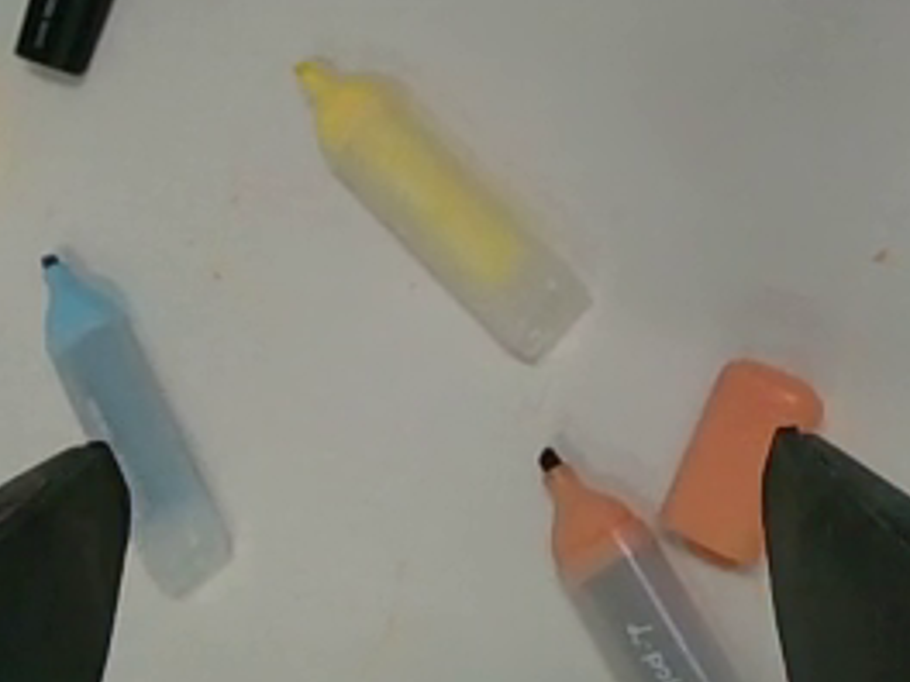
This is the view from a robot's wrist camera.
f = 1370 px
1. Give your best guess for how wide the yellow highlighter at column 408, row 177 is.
2.4 cm
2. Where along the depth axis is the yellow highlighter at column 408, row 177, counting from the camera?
33.7 cm
